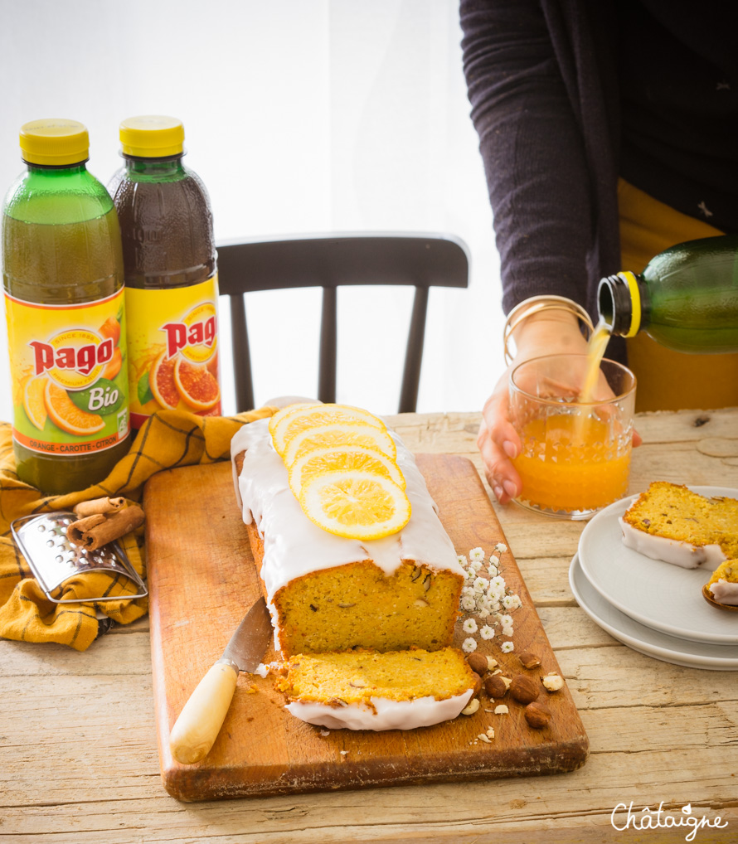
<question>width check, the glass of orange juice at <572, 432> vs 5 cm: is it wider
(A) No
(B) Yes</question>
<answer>(B)</answer>
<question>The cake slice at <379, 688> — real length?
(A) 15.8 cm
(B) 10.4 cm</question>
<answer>(B)</answer>
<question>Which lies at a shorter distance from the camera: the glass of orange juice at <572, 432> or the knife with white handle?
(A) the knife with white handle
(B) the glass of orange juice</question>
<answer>(A)</answer>
